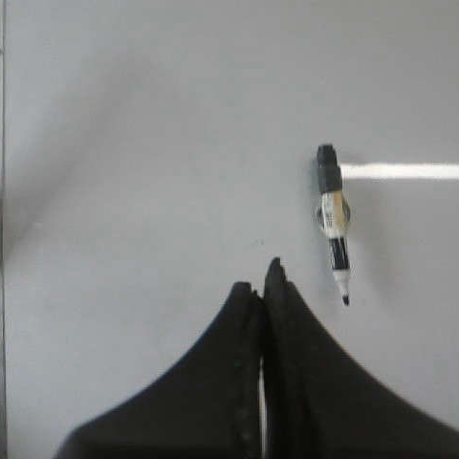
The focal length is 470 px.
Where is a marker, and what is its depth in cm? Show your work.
Pixel: (329, 172)
Edges: (326, 144), (344, 304)
Apparent size = √((344 − 326)² + (304 − 144)²) = 161 px
Physical size ≈ 13.5 cm
Distance = focal length × physical size / apparent size = 470 × 13.5 / 161 = 39.4 cm
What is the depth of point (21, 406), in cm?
42.8
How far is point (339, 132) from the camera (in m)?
0.407
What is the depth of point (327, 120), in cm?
40.8
